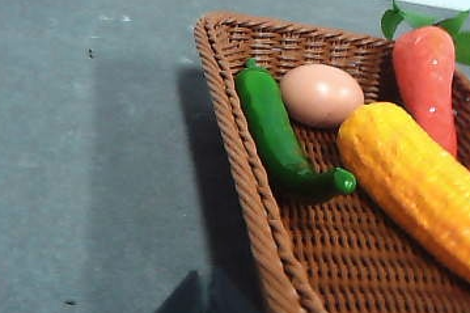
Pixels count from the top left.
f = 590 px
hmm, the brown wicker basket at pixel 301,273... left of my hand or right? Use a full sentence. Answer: Relative to the end effector, the brown wicker basket at pixel 301,273 falls on the right.
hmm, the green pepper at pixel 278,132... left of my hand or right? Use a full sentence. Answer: Relative to the end effector, the green pepper at pixel 278,132 falls on the right.
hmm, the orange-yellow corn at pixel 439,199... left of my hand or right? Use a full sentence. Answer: Relative to the end effector, the orange-yellow corn at pixel 439,199 falls on the right.
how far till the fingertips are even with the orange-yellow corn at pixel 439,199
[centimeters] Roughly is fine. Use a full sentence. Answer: Ignoring sideways offset, the orange-yellow corn at pixel 439,199 is ahead of the fingertips along the gripper's pointing direction by 17cm.
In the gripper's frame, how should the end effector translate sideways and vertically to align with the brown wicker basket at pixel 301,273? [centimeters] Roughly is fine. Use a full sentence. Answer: The sideways and vertical offset from the gripper's axis to the brown wicker basket at pixel 301,273 is 3cm to the right and 5cm down.
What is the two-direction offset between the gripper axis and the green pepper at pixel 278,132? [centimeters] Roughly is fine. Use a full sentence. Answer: The sideways and vertical offset from the gripper's axis to the green pepper at pixel 278,132 is 4cm to the right and 5cm down.
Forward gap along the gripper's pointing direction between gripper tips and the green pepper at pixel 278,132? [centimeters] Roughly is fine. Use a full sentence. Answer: The approach depth from the fingertips to the green pepper at pixel 278,132 is about 22cm.
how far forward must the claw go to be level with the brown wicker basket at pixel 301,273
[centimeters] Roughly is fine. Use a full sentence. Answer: The remaining forward travel before the fingers are even with the brown wicker basket at pixel 301,273 is 8cm.
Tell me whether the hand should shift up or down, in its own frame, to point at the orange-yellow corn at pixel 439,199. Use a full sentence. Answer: For pointing at the orange-yellow corn at pixel 439,199, the required vertical shift in gripper coordinates is down.
